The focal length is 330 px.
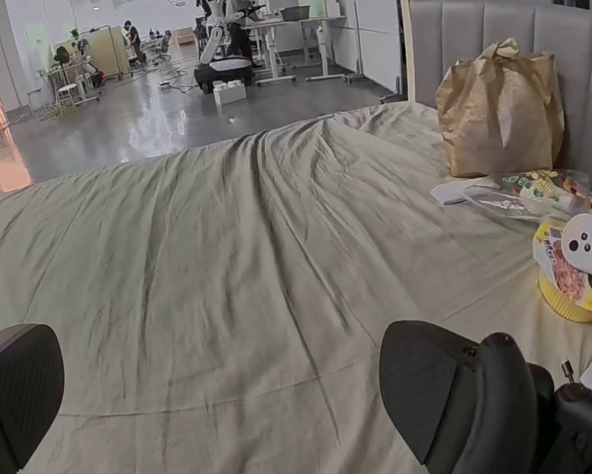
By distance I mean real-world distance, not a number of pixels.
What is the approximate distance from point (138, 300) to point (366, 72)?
11.292ft

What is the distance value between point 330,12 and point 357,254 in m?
3.572

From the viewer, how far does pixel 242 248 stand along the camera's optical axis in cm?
53.9

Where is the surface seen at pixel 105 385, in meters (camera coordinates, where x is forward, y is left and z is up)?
(0.333, 0.217, -0.193)

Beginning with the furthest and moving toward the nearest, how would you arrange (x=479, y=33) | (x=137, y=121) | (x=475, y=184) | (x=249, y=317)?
(x=137, y=121)
(x=479, y=33)
(x=475, y=184)
(x=249, y=317)

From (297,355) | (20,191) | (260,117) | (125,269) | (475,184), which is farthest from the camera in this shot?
(260,117)

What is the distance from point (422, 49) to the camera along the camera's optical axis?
904 mm

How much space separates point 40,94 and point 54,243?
6.654m

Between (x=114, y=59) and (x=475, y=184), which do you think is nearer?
(x=475, y=184)

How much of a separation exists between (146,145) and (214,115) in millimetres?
738

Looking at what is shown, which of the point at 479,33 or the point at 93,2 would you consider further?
the point at 93,2

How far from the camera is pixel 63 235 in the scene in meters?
0.592

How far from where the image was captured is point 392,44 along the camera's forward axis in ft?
7.899

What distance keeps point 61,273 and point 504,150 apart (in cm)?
86.7

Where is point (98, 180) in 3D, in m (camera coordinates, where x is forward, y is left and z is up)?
(0.797, 0.554, 0.146)

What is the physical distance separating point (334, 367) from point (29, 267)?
0.584 metres

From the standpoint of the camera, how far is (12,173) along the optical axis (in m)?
2.478

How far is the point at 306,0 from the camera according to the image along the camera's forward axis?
3366 mm

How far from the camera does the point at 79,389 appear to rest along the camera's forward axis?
32.2 cm

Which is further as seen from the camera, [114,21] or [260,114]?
[114,21]

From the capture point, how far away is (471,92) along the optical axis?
56.0 centimetres

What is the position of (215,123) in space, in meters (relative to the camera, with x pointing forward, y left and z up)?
(2.737, 0.708, 1.011)

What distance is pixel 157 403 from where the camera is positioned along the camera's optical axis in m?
0.323
